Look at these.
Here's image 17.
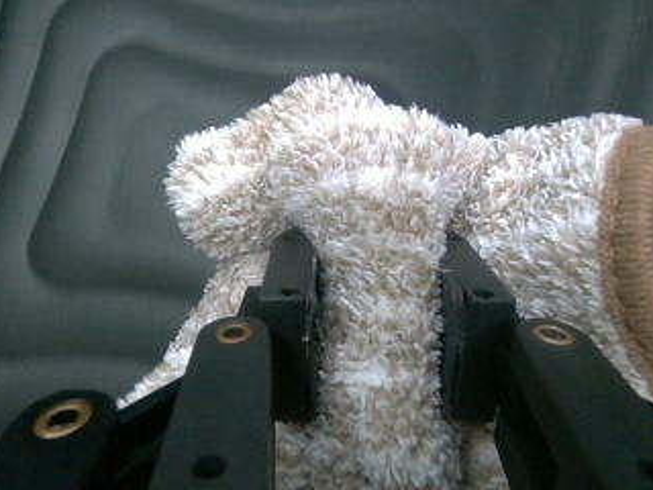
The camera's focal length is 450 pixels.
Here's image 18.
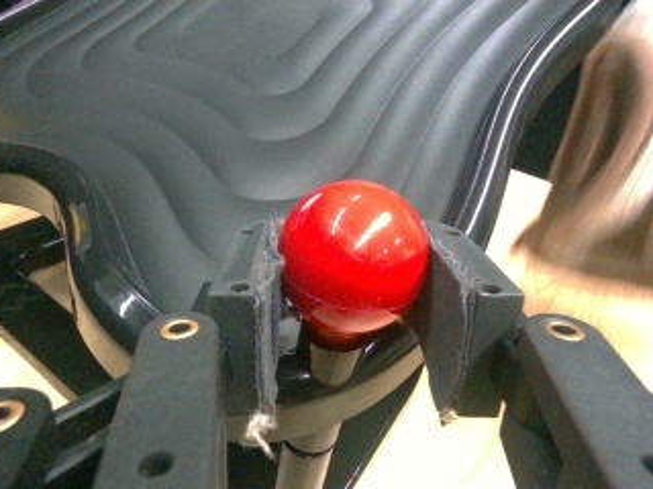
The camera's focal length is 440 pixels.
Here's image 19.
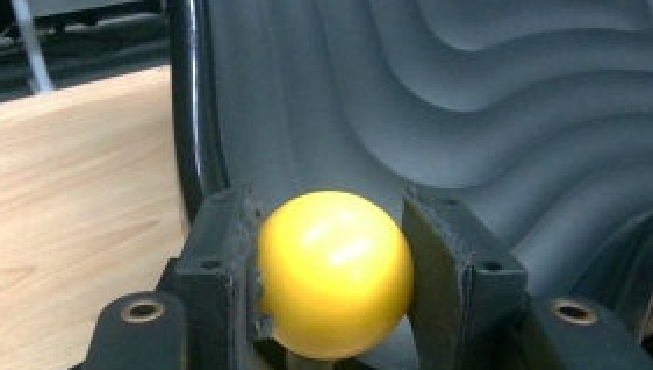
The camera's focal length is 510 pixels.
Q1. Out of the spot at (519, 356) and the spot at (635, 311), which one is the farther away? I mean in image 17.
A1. The spot at (635, 311).

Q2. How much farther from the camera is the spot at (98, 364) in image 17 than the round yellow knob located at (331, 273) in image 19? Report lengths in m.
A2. 0.159 m.

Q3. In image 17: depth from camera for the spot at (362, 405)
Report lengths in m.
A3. 0.084 m.

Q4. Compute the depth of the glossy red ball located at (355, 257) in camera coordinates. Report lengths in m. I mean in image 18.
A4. 0.085 m.

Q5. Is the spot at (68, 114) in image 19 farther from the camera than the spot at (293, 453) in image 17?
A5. Yes.

